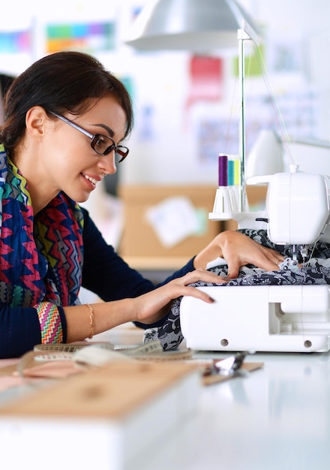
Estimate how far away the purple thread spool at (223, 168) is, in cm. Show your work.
Edge pixels: (223, 154), (223, 186)
Physical size: about 5.9 cm
Apparent size = 186 - 154 = 32 px
Focal length: about 1100 px
Depth = focal length * physical size / apparent size = 1100 * 5.9 / 32 = 202.8 cm
